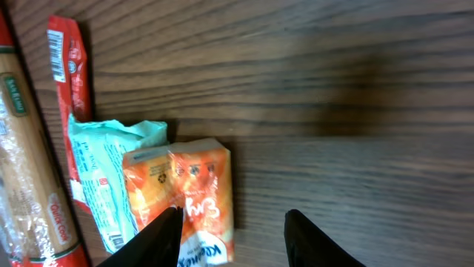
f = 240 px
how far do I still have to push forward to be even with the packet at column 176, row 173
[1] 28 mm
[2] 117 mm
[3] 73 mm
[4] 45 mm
1

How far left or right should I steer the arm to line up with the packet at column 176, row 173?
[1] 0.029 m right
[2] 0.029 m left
2

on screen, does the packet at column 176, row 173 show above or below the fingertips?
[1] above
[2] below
1

